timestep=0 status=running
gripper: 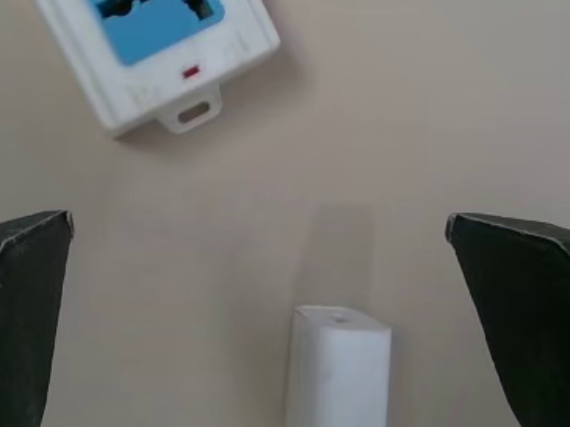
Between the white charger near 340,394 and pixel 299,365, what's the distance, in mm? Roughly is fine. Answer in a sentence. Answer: Between the white charger near 340,394 and pixel 299,365, the distance is 17 mm.
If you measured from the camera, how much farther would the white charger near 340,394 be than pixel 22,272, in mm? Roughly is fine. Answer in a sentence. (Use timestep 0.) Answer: Compared with pixel 22,272, the white charger near 340,394 is farther from the lens by 118 mm.
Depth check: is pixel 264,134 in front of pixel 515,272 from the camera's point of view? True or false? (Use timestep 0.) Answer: False
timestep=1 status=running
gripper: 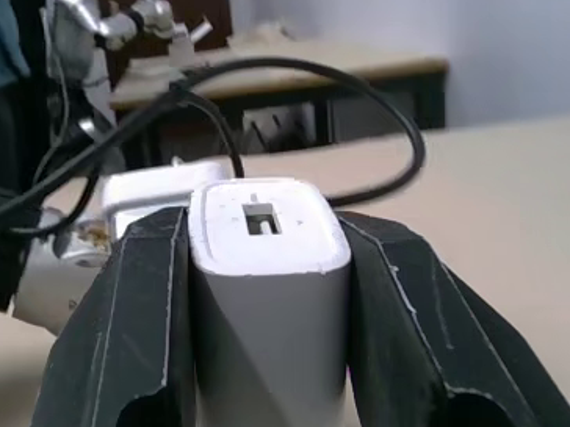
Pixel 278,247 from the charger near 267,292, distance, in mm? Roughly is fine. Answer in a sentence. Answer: Between pixel 278,247 and the charger near 267,292, the distance is 7 mm.
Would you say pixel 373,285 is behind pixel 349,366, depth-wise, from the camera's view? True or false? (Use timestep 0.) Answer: True
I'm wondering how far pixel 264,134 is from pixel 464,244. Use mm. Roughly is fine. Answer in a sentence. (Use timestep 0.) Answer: Measured in 3D, the distance from pixel 464,244 to pixel 264,134 is 118 mm.
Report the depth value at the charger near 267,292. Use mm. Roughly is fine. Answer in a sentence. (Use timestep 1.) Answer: In camera coordinates, the charger near 267,292 has a depth of 80 mm.
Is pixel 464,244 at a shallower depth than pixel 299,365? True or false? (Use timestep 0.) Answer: True
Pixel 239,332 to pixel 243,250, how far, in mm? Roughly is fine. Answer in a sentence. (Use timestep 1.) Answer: The actual distance between pixel 239,332 and pixel 243,250 is close to 11 mm.
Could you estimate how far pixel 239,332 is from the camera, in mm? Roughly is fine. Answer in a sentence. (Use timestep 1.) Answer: Pixel 239,332 appears at a camera distance of 82 mm.
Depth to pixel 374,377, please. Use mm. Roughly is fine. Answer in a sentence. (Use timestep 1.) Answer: Relative to the camera, pixel 374,377 sits at a depth of 77 mm.
